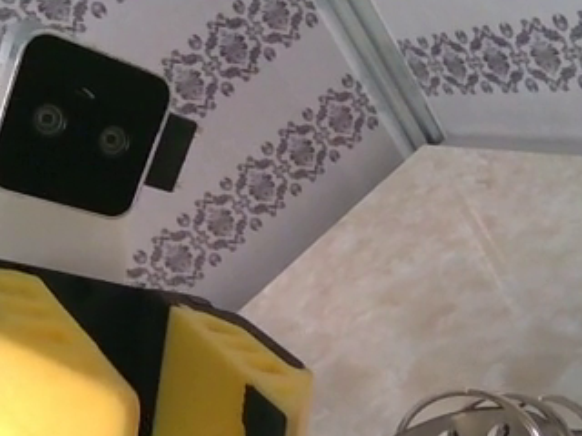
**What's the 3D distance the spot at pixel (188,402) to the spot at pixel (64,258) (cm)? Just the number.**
5.6

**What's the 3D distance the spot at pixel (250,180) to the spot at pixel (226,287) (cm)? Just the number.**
11.8

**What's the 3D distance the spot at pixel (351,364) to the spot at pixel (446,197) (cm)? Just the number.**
20.9

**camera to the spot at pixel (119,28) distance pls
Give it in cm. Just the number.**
70.1

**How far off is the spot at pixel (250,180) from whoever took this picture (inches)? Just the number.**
30.7

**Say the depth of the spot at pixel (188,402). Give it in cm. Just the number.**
16.7

